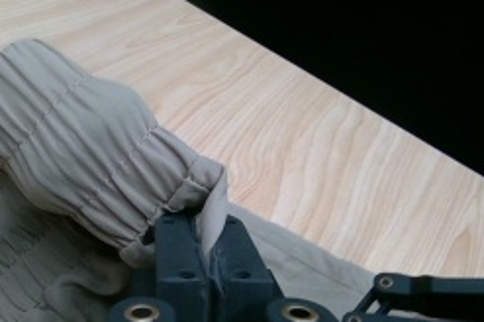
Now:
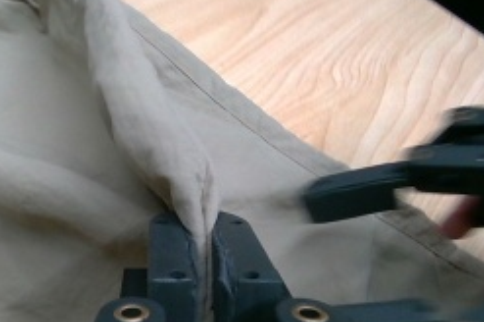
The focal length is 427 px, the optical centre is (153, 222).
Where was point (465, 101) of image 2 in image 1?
[359, 177]
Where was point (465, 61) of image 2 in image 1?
[354, 136]
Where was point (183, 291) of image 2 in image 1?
on the gripper
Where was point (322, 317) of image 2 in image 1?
on the gripper
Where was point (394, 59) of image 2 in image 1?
[289, 143]
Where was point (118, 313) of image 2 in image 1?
on the gripper
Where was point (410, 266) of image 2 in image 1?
out of view
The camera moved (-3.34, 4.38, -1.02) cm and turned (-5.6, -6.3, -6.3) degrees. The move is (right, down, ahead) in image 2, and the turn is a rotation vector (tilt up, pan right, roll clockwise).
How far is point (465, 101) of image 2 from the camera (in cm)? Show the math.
In image 1: (359, 177)
Lens distortion: small
Corrected for the turn = (359, 177) rotated by (5.6, 6.3, 6.3) degrees = (430, 158)
Disparity in y = 158 - 101 = 57 px
Pixels from centre = 158 - 222 = -64 px
Depth = (focal length * move down - pixels from centre * move ahead) / disparity = (427 * 4.38 - (-64) * (-1.02)) / 57 = (1870.26 - 65.28) / 57 = 1804.98 / 57 = 31.7 cm
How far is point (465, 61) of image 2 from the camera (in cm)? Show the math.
In image 1: (354, 136)
Lens distortion: small
Corrected for the turn = (354, 136) rotated by (5.6, 6.3, 6.3) degrees = (432, 112)
Disparity in y = 112 - 61 = 51 px
Pixels from centre = 112 - 222 = -110 px
Depth = (focal length * move down - pixels from centre * move ahead) / disparity = (427 * 4.38 - (-110) * (-1.02)) / 51 = (1870.26 - 112.2) / 51 = 1758.06 / 51 = 34.5 cm
